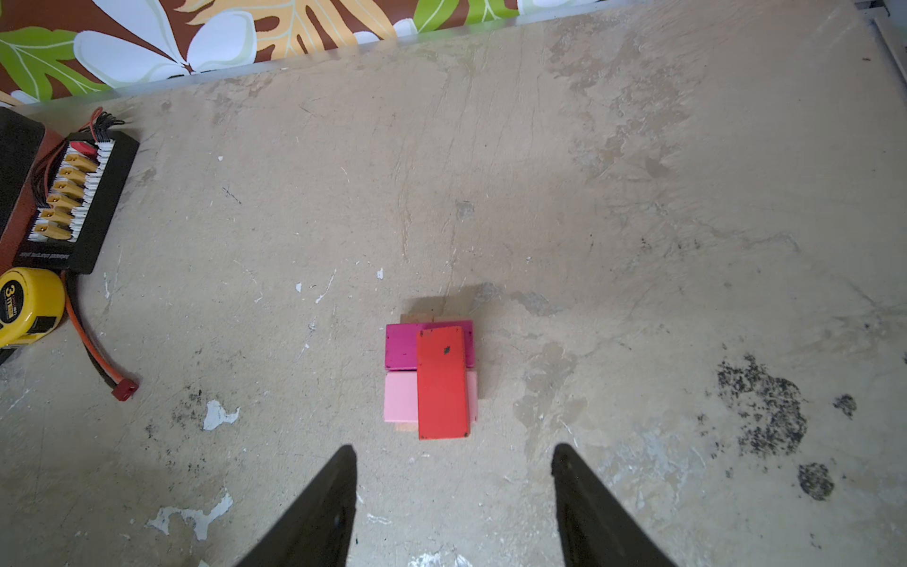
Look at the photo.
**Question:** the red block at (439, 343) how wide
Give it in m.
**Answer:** 0.03 metres

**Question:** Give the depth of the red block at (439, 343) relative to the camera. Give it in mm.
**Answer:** 198 millimetres from the camera.

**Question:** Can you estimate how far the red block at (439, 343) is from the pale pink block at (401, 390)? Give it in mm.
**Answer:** Close to 40 millimetres.

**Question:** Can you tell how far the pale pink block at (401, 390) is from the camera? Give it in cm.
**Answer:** It's roughly 21 centimetres from the lens.

